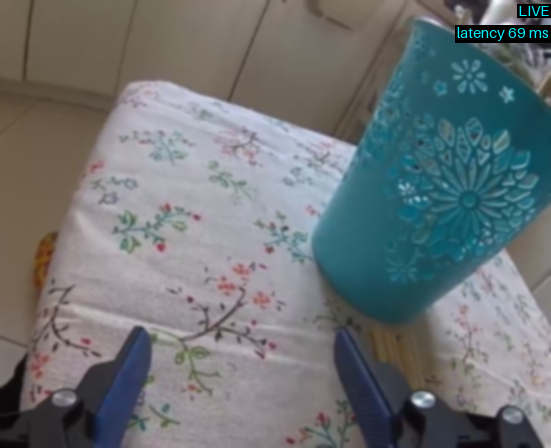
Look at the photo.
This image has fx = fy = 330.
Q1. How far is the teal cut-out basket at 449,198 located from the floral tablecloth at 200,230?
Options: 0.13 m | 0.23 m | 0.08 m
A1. 0.13 m

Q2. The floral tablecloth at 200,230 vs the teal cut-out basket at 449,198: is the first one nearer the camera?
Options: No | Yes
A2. No

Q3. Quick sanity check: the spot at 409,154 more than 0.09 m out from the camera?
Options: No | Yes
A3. Yes

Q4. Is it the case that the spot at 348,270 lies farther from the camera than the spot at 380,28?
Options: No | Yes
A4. No

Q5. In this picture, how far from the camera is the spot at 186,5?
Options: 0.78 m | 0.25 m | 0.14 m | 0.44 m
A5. 0.78 m

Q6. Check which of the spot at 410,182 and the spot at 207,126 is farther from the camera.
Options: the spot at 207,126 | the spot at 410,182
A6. the spot at 207,126

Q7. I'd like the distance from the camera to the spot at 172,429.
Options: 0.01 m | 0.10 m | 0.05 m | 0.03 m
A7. 0.10 m

